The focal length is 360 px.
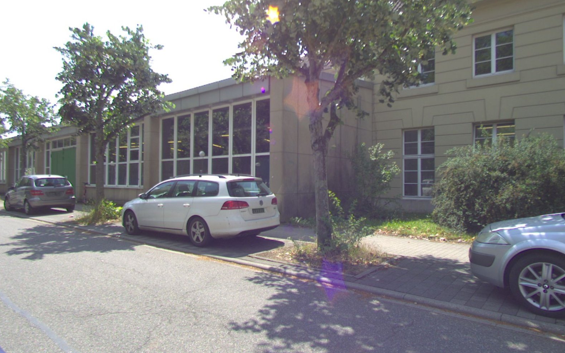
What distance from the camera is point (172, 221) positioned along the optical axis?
7.87 meters

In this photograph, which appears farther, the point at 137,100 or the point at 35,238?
the point at 137,100

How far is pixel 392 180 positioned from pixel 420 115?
174 inches

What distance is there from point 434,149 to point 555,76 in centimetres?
470

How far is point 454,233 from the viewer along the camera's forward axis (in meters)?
8.28

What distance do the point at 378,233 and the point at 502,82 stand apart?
7.59m

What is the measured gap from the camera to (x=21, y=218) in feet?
47.3

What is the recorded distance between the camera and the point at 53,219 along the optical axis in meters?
13.6

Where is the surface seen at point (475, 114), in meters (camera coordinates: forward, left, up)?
(12.89, -6.89, 2.14)

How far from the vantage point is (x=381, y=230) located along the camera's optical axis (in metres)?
9.17

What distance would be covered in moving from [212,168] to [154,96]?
3.27 meters

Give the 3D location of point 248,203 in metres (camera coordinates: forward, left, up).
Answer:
(7.20, 0.68, -0.52)

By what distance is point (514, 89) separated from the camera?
1213cm

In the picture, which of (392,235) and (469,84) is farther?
(469,84)

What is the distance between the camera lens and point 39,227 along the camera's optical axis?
1156cm

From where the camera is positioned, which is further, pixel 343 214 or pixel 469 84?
pixel 469 84

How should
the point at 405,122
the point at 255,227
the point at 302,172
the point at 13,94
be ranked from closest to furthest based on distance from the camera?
the point at 255,227, the point at 302,172, the point at 405,122, the point at 13,94

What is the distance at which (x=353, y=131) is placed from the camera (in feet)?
46.3

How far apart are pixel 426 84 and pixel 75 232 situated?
1009cm

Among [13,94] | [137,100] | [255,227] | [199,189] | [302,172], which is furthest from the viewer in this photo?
[13,94]

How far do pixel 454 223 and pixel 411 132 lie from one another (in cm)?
648

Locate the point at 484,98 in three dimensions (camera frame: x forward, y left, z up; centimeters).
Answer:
(1273, -711, 267)

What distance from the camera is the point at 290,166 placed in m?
11.0
